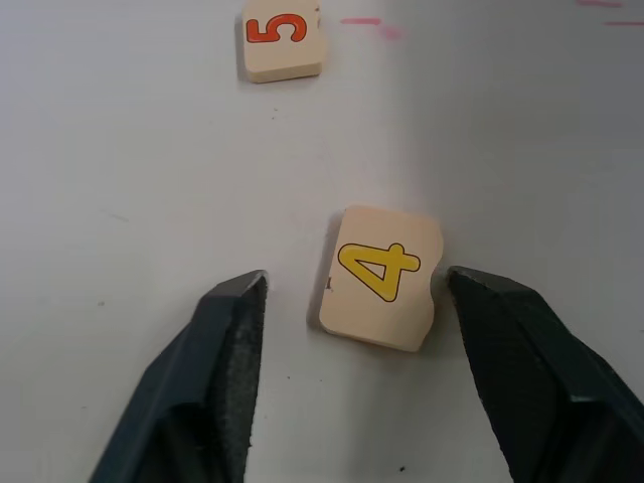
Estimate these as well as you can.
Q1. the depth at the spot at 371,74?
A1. About 0.130 m from the camera.

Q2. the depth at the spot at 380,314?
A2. About 0.095 m from the camera.

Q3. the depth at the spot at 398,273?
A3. About 0.099 m from the camera.

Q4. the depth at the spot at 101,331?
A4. About 0.099 m from the camera.

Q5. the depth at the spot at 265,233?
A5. About 0.108 m from the camera.

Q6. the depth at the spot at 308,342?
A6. About 0.096 m from the camera.

